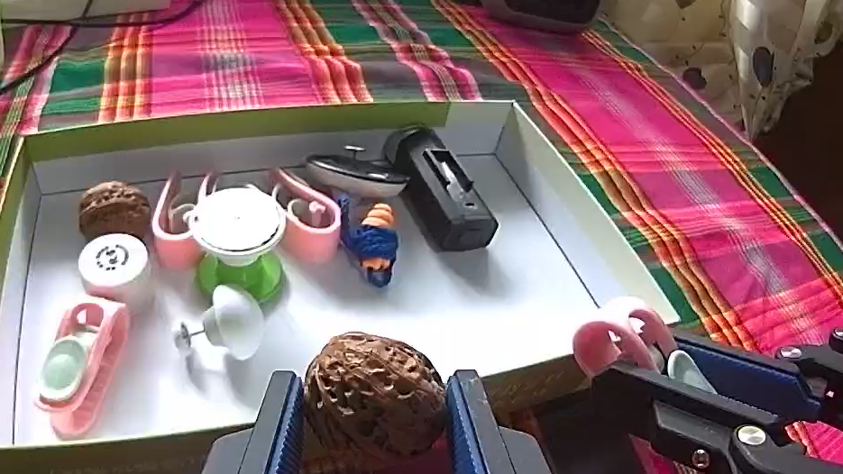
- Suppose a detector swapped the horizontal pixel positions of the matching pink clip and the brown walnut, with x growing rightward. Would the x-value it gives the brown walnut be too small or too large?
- too small
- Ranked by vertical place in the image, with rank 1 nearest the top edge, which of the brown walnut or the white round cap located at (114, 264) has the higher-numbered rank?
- the brown walnut
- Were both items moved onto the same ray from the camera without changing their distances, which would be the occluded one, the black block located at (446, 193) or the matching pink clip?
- the black block
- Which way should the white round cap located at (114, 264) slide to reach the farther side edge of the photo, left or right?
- right
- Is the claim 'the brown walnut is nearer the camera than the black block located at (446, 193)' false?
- no
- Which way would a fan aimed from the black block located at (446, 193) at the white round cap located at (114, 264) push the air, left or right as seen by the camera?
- left
